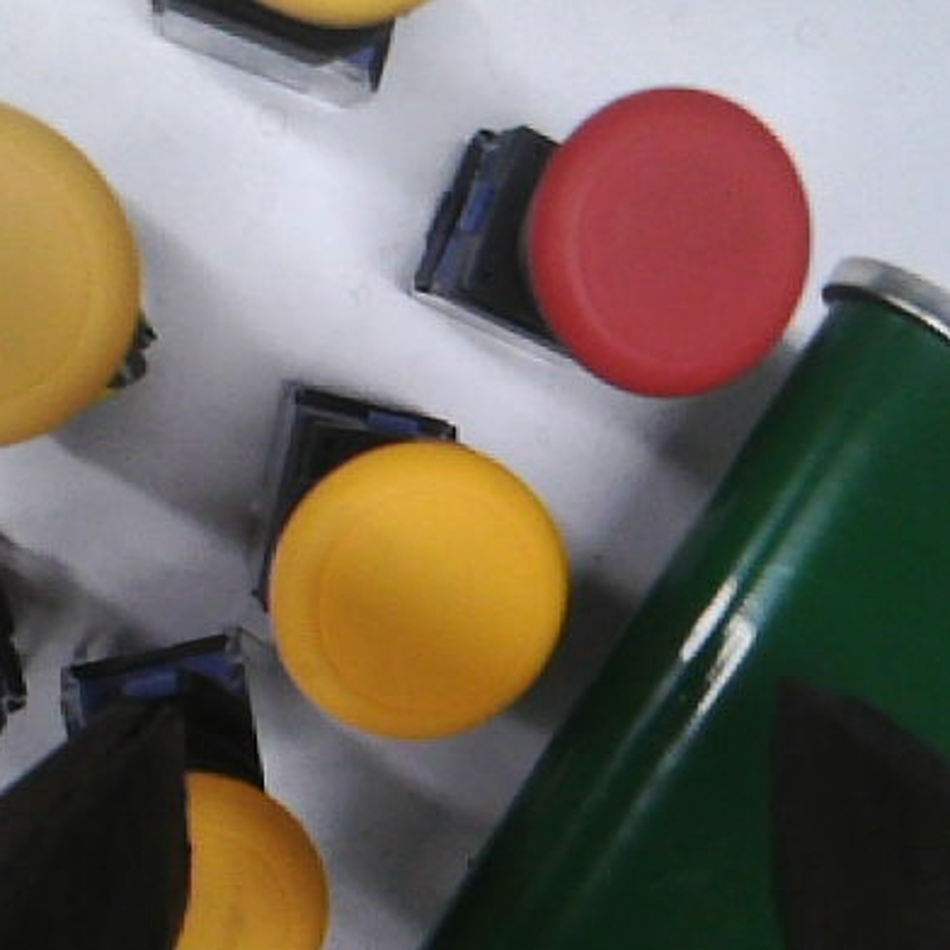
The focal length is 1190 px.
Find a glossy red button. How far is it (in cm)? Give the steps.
Location: (672, 209)
Endpoints: (667, 90), (667, 393)
Apparent size = 393 - 90 = 303 px
True size ≈ 3.7 cm
Depth = focal length × true size / apparent size = 1190 × 3.7 / 303 = 14.5 cm
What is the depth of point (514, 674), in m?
0.154
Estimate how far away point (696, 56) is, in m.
0.223
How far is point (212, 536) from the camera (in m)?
0.217
